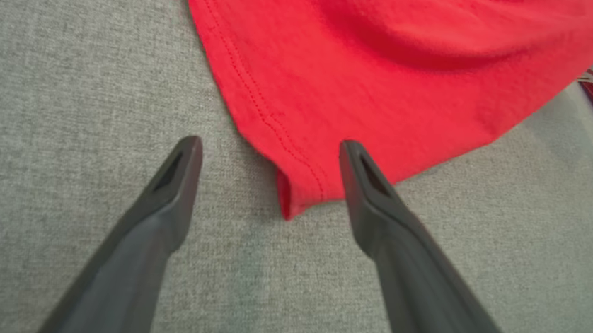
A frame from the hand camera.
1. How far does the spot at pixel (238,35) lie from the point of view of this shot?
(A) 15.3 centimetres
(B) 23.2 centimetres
A
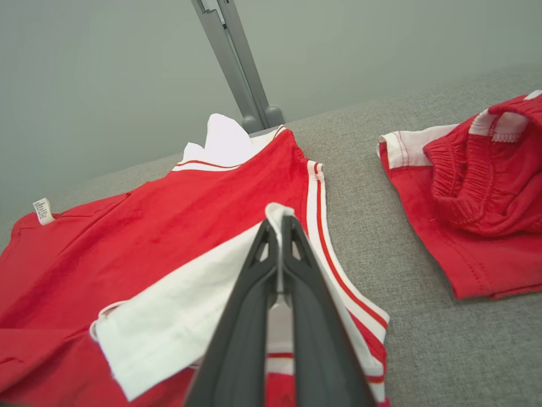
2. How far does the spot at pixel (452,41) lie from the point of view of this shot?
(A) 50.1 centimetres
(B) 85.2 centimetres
A
